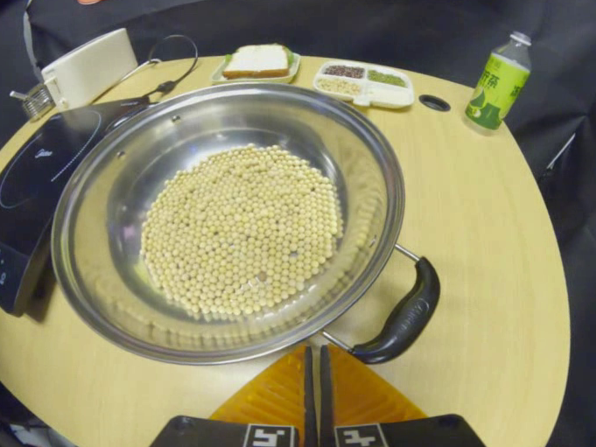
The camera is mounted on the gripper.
Of the spot at pixel (535, 140) and the green bottle near (498, 86), nearest the camera position is the green bottle near (498, 86).
The depth of the wooden table near (485, 207) is 27 cm.
The spot at pixel (93, 310) lies at roughly 14 cm from the camera.
Measured from the camera, the spot at pixel (506, 228) is 25 cm away.
